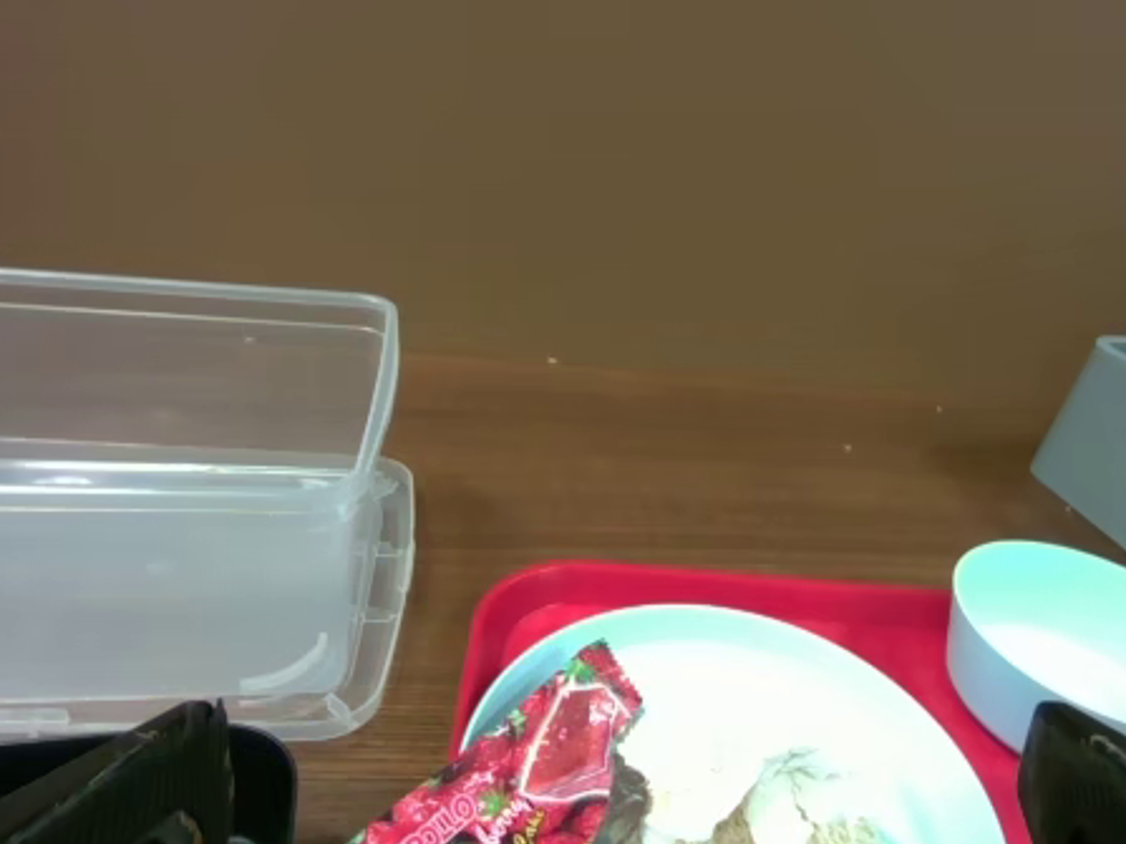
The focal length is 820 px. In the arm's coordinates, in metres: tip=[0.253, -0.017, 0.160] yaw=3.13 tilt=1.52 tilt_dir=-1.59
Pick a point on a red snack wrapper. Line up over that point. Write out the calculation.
Red snack wrapper: pixel (482, 840)
Spot straight below the gripper: below the picture
Error right in the picture ~ -0.022 m
Error up in the picture ~ 0.087 m
Picture right, in the arm's axes = (cos(yaw), sin(yaw)) = (cos(3.13), sin(3.13)) = (-1.000, 0.012)
Picture up, in the arm's axes = (-sin(yaw), cos(yaw)) = (-0.012, -1.000)
Move = error right * picture right + error up * picture up = -0.022 * (-1.000, 0.012) + 0.087 * (-0.012, -1.000) = (0.021, -0.087) m
Goal = tip + move = (0.253, -0.017) + (0.021, -0.087) = (0.274, -0.104) m
Distance to move = sqrt(0.021**2 + (-0.087)**2) = 0.089 m
Lined up already (within 0.02 m)? 0.089 >= 0.02, so no
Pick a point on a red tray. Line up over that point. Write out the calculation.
Red tray: pixel (885, 621)
Spot straight below the gripper: below the picture
Error right in the picture ~ 0.148 m
Error up in the picture ~ 0.239 m
Picture right, in the arm's axes = (cos(yaw), sin(yaw)) = (cos(3.13), sin(3.13)) = (-1.000, 0.012)
Picture up, in the arm's axes = (-sin(yaw), cos(yaw)) = (-0.012, -1.000)
Move = error right * picture right + error up * picture up = 0.148 * (-1.000, 0.012) + 0.239 * (-0.012, -1.000) = (-0.151, -0.237) m
Goal = tip + move = (0.253, -0.017) + (-0.151, -0.237) = (0.102, -0.254) m
Distance to move = sqrt((-0.151)**2 + (-0.237)**2) = 0.281 m
Lined up already (within 0.02 m)? 0.281 >= 0.02, so no
